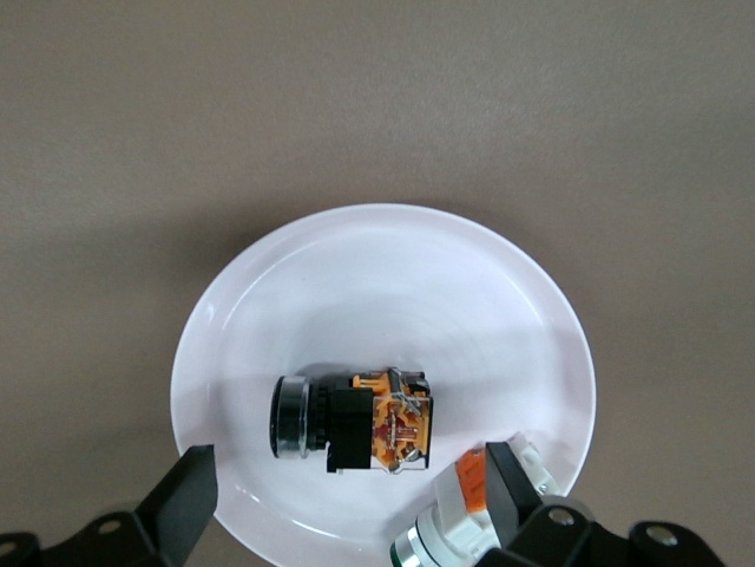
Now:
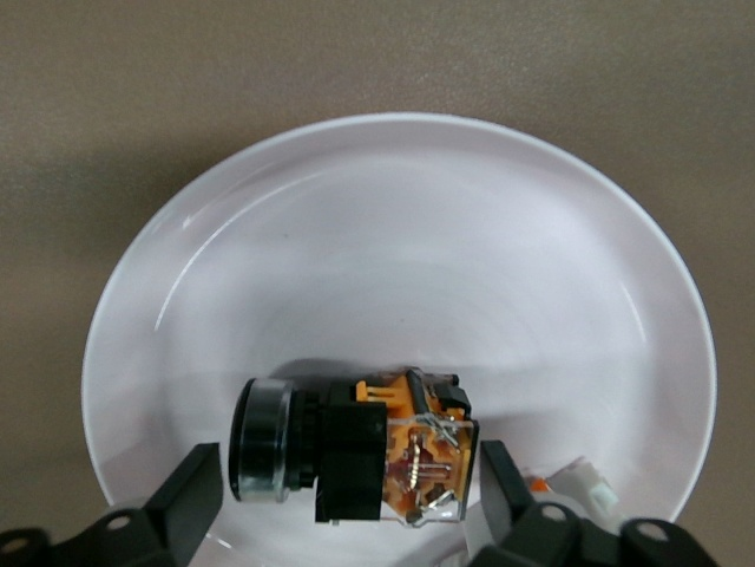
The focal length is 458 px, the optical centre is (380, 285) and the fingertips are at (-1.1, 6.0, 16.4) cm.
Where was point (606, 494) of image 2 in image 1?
[533, 455]
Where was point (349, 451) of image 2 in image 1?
[349, 419]
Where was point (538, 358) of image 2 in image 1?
[479, 357]
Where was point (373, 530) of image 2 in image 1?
[367, 478]
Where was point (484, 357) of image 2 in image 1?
[441, 357]
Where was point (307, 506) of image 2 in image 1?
[321, 460]
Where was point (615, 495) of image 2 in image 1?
[539, 455]
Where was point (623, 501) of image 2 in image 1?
[545, 459]
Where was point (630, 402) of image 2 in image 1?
[545, 388]
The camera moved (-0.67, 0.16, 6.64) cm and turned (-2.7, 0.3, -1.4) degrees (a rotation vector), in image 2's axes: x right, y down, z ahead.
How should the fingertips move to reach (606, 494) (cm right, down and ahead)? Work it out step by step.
Same point in image 1: (533, 455)
Lens distortion: small
Without the rotation = (533, 455) rotated by (2.7, -0.3, 1.4) degrees = (524, 434)
Shift in x = 524 - 606 = -82 px
Pixels from centre = 524 - 380 = 144 px
Depth = (focal length * move right - pixels from centre * move ahead) / shift = (458 * (-0.67) - 144 * 6.64) / (-82) = (-306.86 - 956.16) / (-82) = -1263.02 / (-82) = 15.4 cm
Right of the camera = (x - centre x) * depth / focal length = (606 - 380) * 15.4 / 458 = 7.6 cm
Down from the camera = (y - centre y) * depth / focal length = (494 - 285) * 15.4 / 458 = 7.0 cm
Offset = (right, down, depth) - fingertips = (7.6, 7.0, 15.4) - (-1.1, 6.0, 16.4) = (8.7, 1.0, -1.0) cm
Between the fingers? no
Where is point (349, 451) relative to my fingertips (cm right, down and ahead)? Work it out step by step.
Same point in image 1: (349, 419)
Lens distortion: small
Without the rotation = (349, 419) rotated by (2.7, -0.3, 1.4) degrees = (344, 395)
Shift in y = 395 - 451 = -56 px
Pixels from centre = 395 - 285 = 110 px
Depth = (focal length * move down - pixels from centre * move ahead) / shift = (458 * 0.16 - 110 * 6.64) / (-56) = (73.28 - 730.4) / (-56) = -657.12 / (-56) = 11.7 cm
Right of the camera = (x - centre x) * depth / focal length = (349 - 380) * 11.7 / 458 = -0.8 cm
Down from the camera = (y - centre y) * depth / focal length = (451 - 285) * 11.7 / 458 = 4.2 cm
Offset = (right, down, depth) - fingertips = (-0.8, 4.2, 11.7) - (-1.1, 6.0, 16.4) = (0.3, -1.8, -4.7) cm
Between the fingers? no
